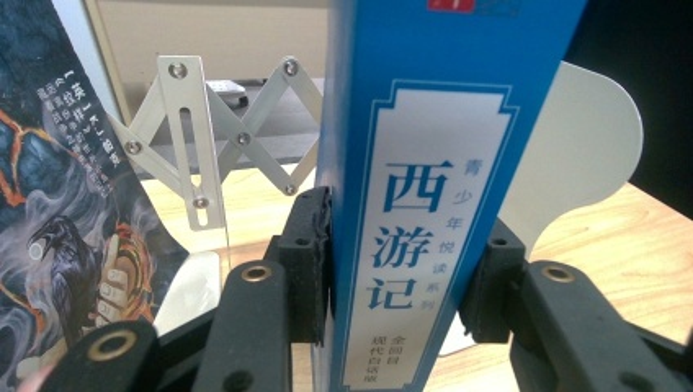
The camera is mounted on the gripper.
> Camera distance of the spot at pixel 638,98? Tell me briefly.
Roughly 105.2 cm from the viewpoint.
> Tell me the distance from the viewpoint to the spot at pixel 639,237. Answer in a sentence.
I'd say 36.2 cm.
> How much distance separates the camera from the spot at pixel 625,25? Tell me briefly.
Maybe 107.2 cm.
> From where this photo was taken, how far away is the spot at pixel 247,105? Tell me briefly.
192.6 cm or so.
